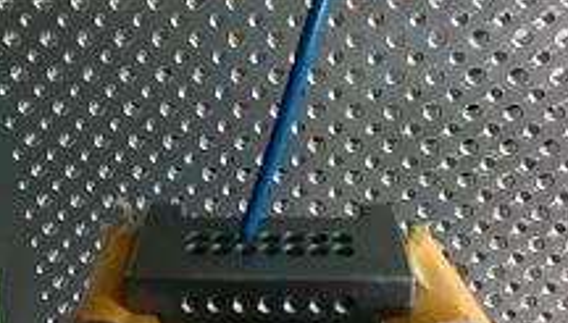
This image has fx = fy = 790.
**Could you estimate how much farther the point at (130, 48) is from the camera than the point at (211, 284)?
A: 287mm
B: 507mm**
A: 287mm

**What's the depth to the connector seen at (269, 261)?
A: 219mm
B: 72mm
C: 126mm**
C: 126mm

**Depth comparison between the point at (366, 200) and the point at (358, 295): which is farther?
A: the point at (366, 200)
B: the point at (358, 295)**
A: the point at (366, 200)

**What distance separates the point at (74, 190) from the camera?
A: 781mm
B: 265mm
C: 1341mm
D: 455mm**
D: 455mm

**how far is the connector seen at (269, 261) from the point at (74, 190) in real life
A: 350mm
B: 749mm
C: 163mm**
A: 350mm

